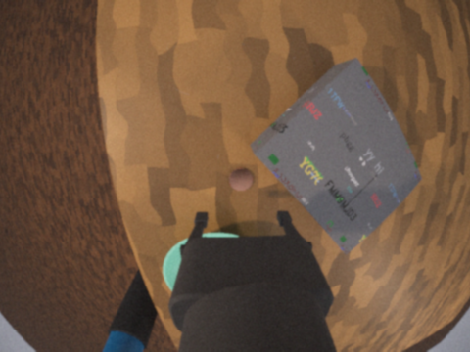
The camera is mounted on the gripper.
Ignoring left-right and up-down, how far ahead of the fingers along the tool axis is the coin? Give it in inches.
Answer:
2 inches
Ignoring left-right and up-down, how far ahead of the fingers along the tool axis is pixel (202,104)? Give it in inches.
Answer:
2 inches
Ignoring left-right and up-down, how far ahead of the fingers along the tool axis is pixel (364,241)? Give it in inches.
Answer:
2 inches
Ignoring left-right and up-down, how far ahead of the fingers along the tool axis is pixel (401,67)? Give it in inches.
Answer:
2 inches
